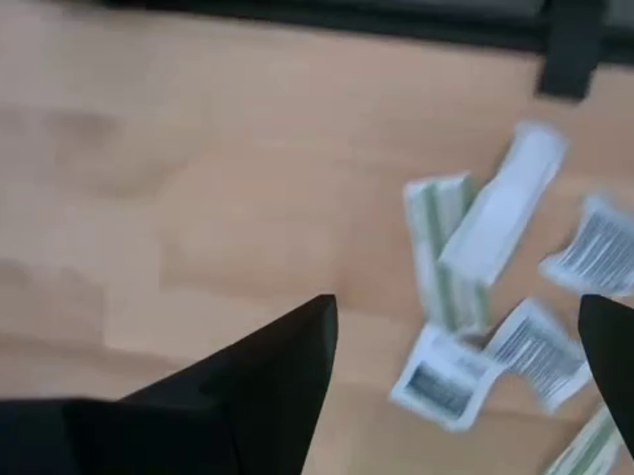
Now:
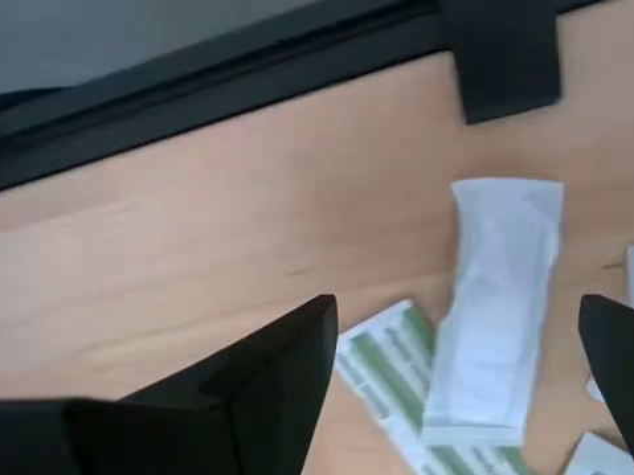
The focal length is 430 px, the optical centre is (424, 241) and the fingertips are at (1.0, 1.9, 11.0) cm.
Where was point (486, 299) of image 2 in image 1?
[507, 189]
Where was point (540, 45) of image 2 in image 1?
[586, 68]
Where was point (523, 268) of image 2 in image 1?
[531, 179]
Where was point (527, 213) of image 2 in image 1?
[546, 150]
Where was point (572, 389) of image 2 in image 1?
[531, 265]
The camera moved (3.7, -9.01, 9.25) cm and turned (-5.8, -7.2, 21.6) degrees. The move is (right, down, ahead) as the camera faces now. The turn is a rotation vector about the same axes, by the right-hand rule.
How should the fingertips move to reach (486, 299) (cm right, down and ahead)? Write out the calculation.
In image 1: (507, 189)
Lens distortion: small
Without the rotation = (507, 189) rotated by (5.8, 7.2, -21.6) degrees = (531, 104)
Parallax in y = 104 - 299 = -195 px
Pixels from centre = 104 - 241 = -137 px
Depth = (focal length * move down - pixels from centre * move ahead) / parallax = (430 * (-9.01) - (-137) * 9.25) / (-195) = (-3874.3 - (-1267.25)) / (-195) = -2607.05 / (-195) = 13.4 cm
Right of the camera = (x - centre x) * depth / focal length = (486 - 424) * 13.4 / 430 = 1.9 cm
Down from the camera = (y - centre y) * depth / focal length = (299 - 241) * 13.4 / 430 = 1.8 cm
Offset = (right, down, depth) - fingertips = (1.9, 1.8, 13.4) - (1.0, 1.9, 11.0) = (0.9, -0.1, 2.4) cm
Is that point where the fingertips would close? no
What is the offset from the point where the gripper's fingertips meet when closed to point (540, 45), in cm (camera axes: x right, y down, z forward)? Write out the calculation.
In image 1: (586, 68)
Lens distortion: small
Without the rotation = (586, 68) rotated by (5.8, 7.2, -21.6) degrees = (567, -59)
Parallax in y = -59 - 45 = -104 px
Pixels from centre = -59 - 241 = -300 px
Depth = (focal length * move down - pixels from centre * move ahead) / parallax = (430 * (-9.01) - (-300) * 9.25) / (-104) = (-3874.3 - (-2775)) / (-104) = -1099.3 / (-104) = 10.6 cm
Right of the camera = (x - centre x) * depth / focal length = (540 - 424) * 10.6 / 430 = 2.9 cm
Down from the camera = (y - centre y) * depth / focal length = (45 - 241) * 10.6 / 430 = -4.8 cm
Offset = (right, down, depth) - fingertips = (2.9, -4.8, 10.6) - (1.0, 1.9, 11.0) = (1.9, -6.7, -0.4) cm
Is that point where the fingertips would close? no
